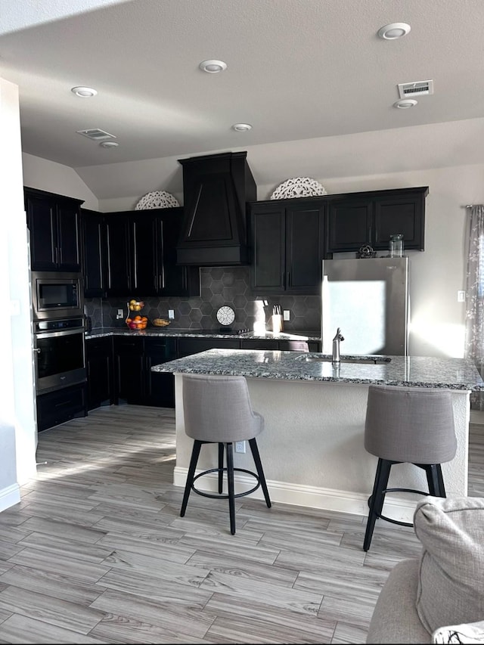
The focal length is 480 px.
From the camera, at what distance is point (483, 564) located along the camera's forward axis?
1096 millimetres

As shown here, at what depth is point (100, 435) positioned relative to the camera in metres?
4.66

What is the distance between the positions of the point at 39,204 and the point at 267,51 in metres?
2.69

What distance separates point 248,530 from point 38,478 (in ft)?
5.82

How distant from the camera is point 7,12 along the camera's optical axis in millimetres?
2676

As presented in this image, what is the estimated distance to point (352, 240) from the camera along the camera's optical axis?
494cm

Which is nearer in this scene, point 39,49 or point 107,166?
point 39,49

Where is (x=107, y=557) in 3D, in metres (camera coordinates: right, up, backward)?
(-0.71, -1.24, -2.52)

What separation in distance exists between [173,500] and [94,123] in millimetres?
3233

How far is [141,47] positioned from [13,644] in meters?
3.03

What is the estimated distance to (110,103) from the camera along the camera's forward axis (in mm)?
3764

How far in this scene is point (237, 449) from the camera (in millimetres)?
3291

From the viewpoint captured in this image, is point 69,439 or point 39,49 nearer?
point 39,49

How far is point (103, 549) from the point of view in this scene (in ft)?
8.55

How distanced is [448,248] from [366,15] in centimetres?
292

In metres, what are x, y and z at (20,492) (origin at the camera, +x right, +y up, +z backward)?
(-1.56, -1.20, -3.38)

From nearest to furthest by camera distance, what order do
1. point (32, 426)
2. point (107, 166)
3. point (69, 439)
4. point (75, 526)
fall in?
point (75, 526) → point (32, 426) → point (69, 439) → point (107, 166)

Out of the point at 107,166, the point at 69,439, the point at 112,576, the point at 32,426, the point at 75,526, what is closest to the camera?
the point at 112,576

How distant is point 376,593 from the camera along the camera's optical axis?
2.20 meters

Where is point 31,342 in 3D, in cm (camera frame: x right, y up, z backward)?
(-161, -15, -367)

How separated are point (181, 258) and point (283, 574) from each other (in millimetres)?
3802

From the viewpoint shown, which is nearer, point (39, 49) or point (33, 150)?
point (39, 49)

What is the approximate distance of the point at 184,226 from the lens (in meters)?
5.45
